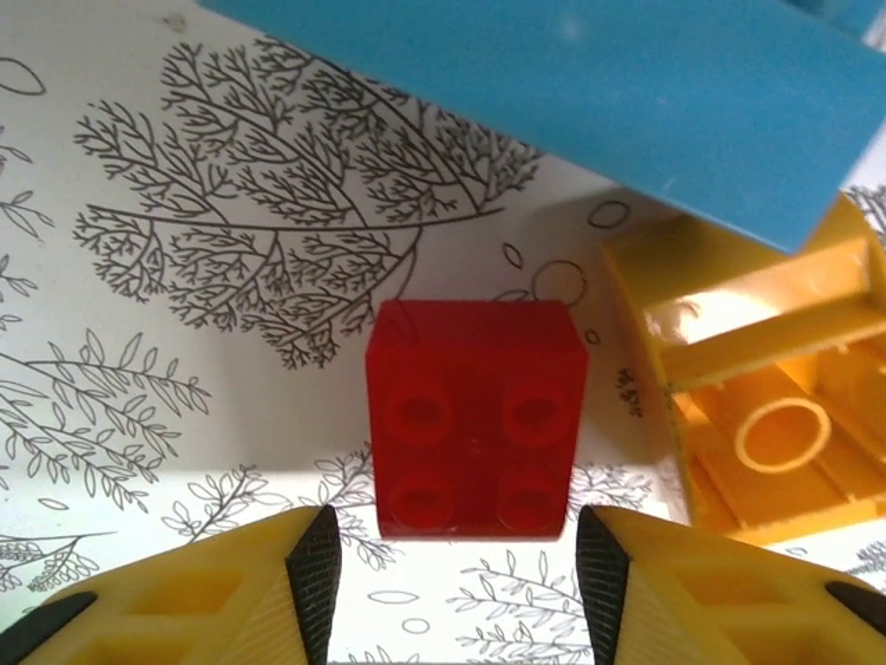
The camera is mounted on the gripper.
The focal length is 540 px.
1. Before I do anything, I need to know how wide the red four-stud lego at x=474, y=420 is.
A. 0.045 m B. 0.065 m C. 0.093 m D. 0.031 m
D
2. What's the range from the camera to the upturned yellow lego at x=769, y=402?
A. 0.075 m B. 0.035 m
A
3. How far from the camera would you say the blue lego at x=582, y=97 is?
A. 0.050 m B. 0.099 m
A
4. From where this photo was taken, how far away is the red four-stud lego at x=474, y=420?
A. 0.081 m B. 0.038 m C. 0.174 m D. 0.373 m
A
